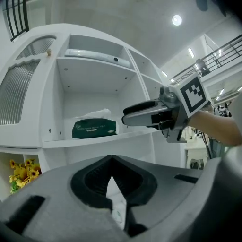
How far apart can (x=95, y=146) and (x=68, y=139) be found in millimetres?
163

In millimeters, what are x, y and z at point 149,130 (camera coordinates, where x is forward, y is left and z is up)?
(295, -121, -40)

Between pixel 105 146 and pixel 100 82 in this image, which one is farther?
pixel 105 146

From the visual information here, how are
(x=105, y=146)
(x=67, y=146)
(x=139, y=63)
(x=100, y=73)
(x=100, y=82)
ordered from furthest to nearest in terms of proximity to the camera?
(x=139, y=63) → (x=105, y=146) → (x=100, y=82) → (x=100, y=73) → (x=67, y=146)

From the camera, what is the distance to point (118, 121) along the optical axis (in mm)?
505

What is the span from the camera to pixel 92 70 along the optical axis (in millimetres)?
274

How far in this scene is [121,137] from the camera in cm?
22.2

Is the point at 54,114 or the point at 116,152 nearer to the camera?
the point at 54,114

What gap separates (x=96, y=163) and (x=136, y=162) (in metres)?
0.050

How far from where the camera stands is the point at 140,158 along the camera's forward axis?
1.750ft

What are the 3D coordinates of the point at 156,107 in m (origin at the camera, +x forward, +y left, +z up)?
(0.151, -0.079, 0.029)

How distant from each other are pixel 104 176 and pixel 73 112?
403 mm

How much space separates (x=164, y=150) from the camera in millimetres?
541

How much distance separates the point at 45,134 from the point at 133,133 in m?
0.274

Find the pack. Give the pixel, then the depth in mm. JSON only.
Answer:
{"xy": [93, 128], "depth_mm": 208}

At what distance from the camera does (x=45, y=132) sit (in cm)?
13.2

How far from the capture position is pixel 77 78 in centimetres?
29.3

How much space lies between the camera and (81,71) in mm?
261
